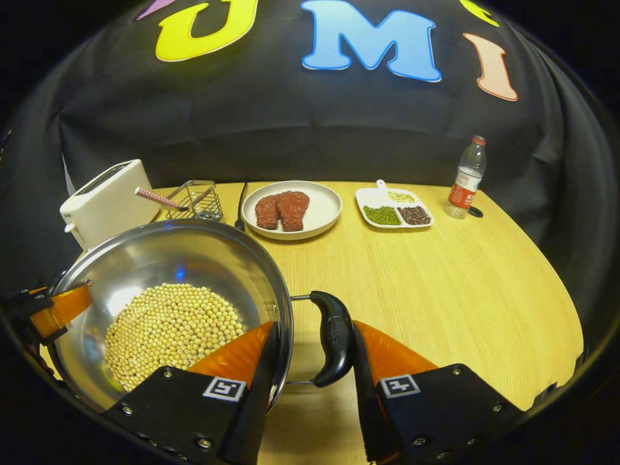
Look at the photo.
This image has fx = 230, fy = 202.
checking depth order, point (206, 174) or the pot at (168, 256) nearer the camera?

Measured from the camera, the closer of point (206, 174) and the pot at (168, 256) is the pot at (168, 256).

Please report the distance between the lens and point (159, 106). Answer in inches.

Point (159, 106) sits 15.9 inches from the camera.

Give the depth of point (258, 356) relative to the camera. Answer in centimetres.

From the viewpoint of this photo, point (258, 356) is 9.4 centimetres away.

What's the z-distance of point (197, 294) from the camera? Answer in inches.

The distance from the camera to point (197, 294) is 8.4 inches.

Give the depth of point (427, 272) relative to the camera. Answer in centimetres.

Measured from the camera, point (427, 272) is 33.1 centimetres away.

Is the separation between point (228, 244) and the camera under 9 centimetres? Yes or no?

No

